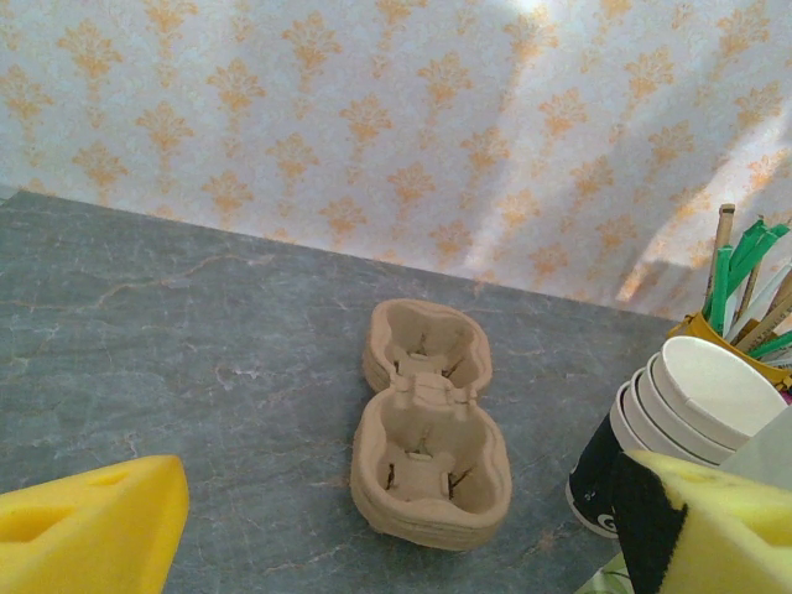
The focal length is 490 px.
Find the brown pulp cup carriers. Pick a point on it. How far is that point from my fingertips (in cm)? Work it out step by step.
Where the fingertips would meet: at (396, 478), depth ≈ 9.4 cm
Brown pulp cup carriers: at (427, 432), depth ≈ 36.9 cm
Forward = object depth - fingertip depth = 36.9 - 9.4 = 27.5 cm
Right of the fingertips ≈ 2.7 cm
Down from the fingertips ≈ 6.7 cm
Distance = √(forward² + right² + down²) = √(27.5² + 2.7² + 6.7²) = 28.4 cm
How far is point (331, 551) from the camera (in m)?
0.329
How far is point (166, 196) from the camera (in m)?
0.584
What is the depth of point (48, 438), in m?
0.336
